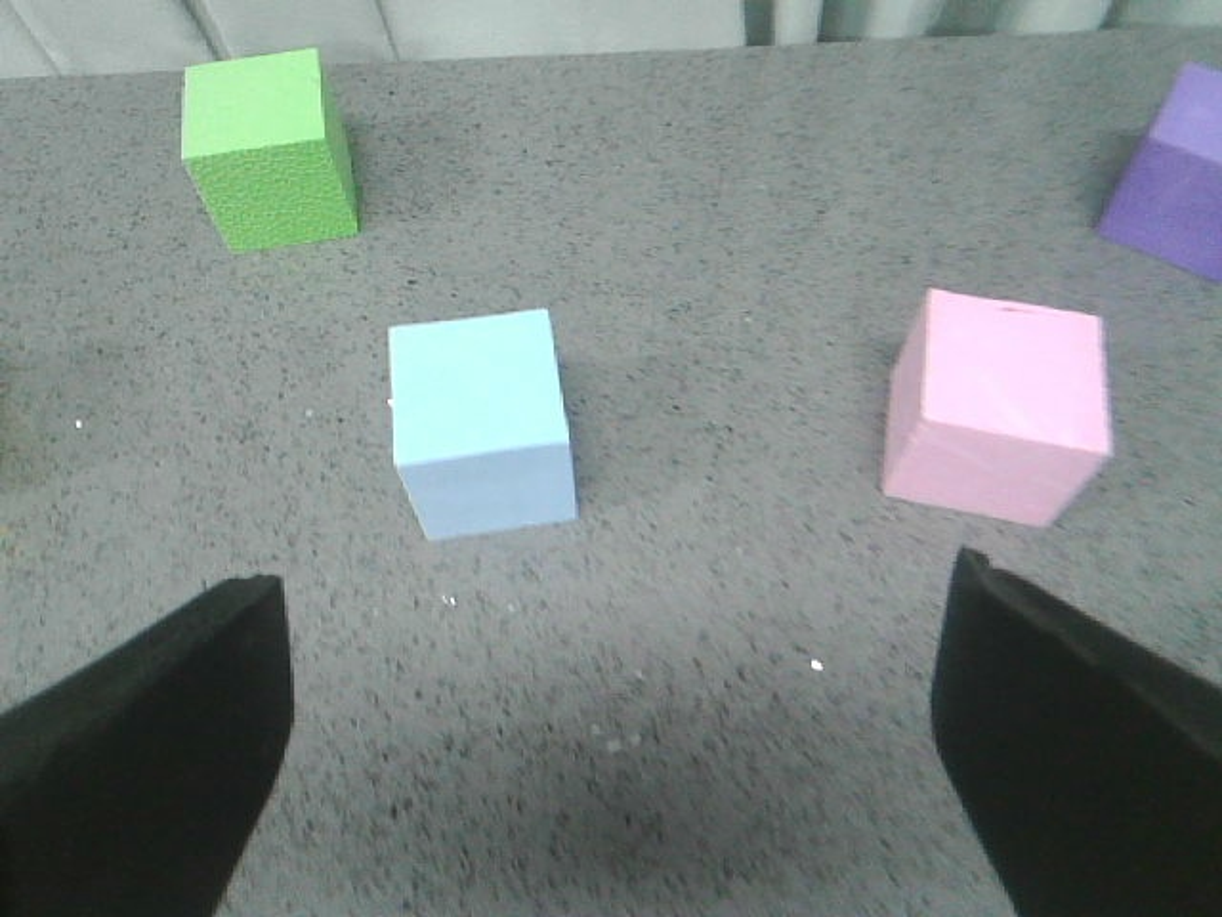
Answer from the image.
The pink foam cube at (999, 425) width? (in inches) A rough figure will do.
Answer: 3 inches
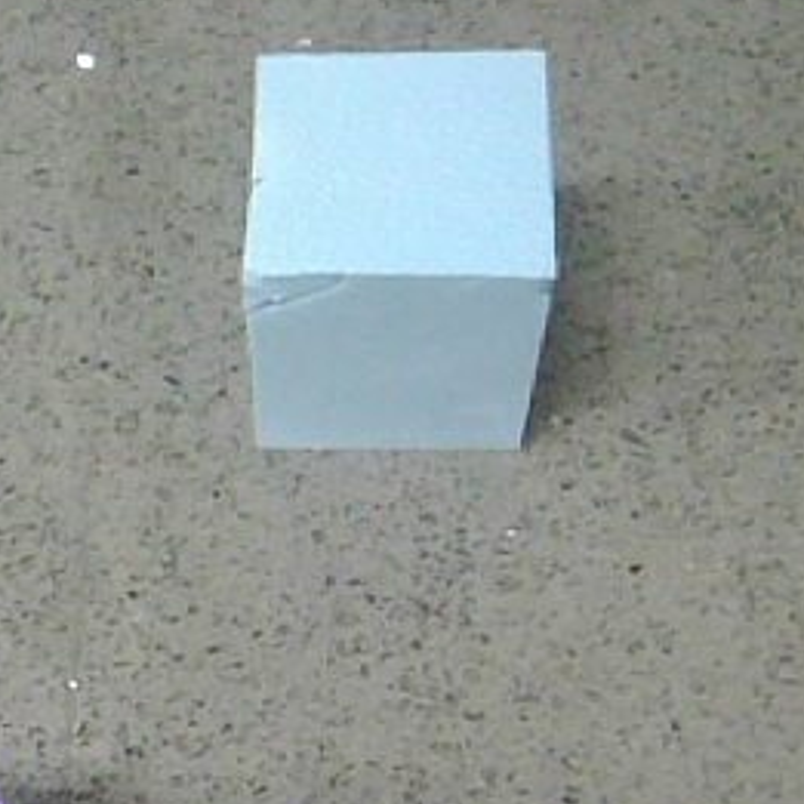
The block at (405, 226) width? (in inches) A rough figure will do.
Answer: 2 inches
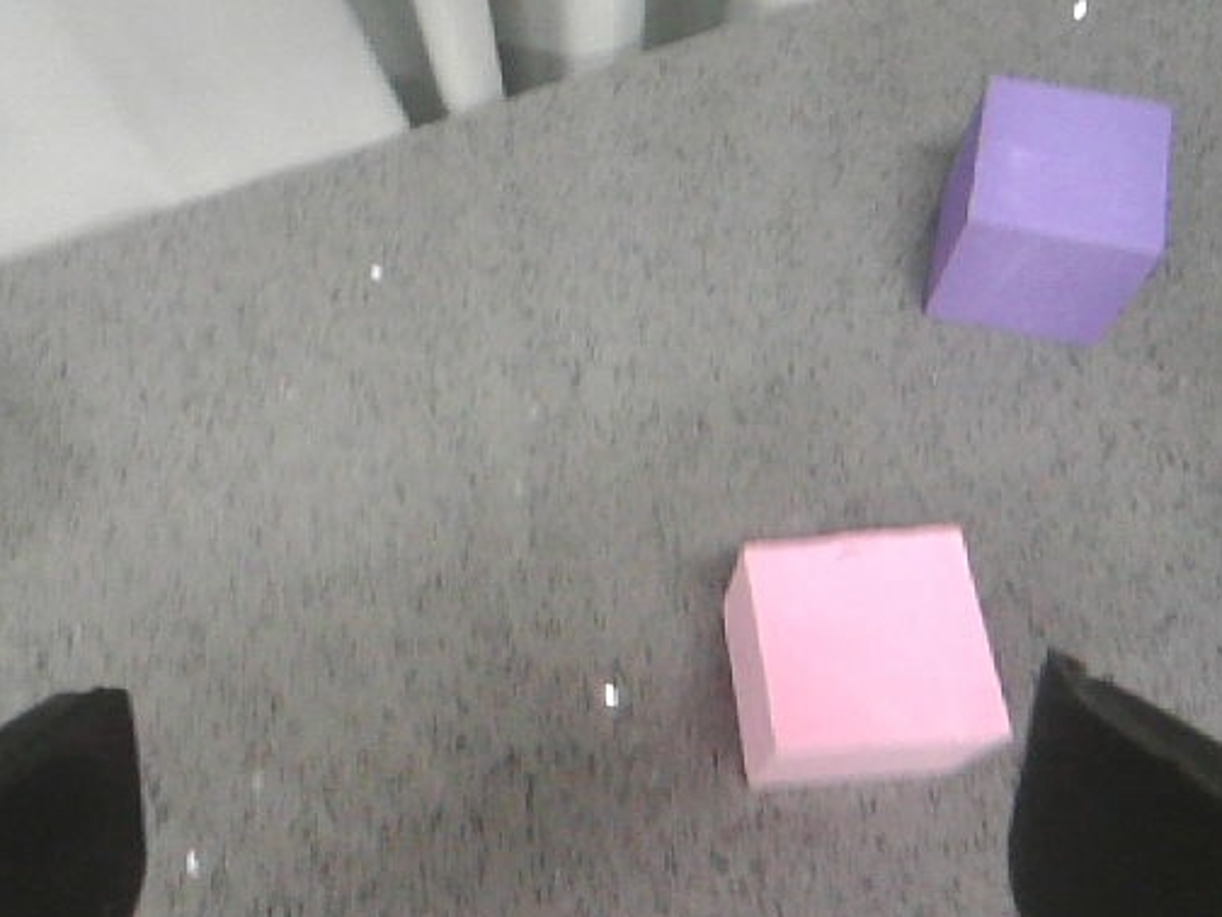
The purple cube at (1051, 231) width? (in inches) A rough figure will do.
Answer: 3 inches
